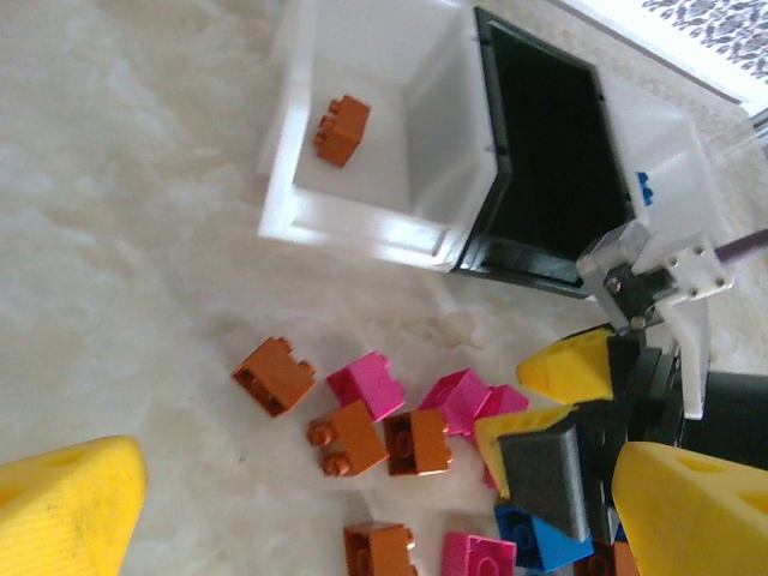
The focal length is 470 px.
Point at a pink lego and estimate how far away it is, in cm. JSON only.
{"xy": [366, 381], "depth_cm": 23.9}
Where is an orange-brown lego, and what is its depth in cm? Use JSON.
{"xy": [279, 381], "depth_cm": 21.9}
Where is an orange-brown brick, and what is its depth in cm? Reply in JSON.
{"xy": [348, 438], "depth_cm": 22.4}
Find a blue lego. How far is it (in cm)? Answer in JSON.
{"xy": [545, 549], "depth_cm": 25.1}
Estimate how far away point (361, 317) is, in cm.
28.7
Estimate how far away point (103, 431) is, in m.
0.207
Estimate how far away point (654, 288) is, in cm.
18.6
